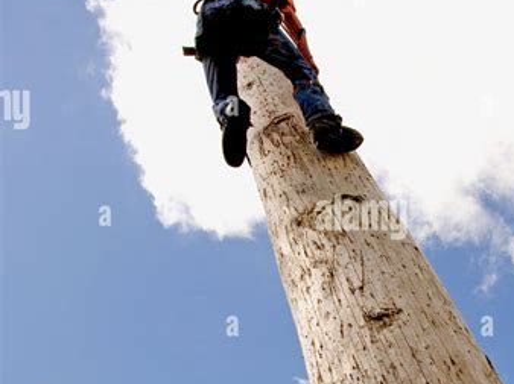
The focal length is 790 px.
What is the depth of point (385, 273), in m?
2.377
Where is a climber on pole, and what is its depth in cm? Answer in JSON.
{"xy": [276, 46], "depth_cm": 368.1}
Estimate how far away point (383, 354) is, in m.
2.154
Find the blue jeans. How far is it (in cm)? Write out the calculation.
Pixel: (279, 59)
Opposite edges: (206, 72), (318, 81)
Apparent span = sqrt((318 - 206)^2 + (81 - 72)^2) = 112 px
Real span: about 50.4 cm
Depth = focal length * real span / apparent span = 790 * 50.4 / 112 = 355.5 cm
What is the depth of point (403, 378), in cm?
208.7
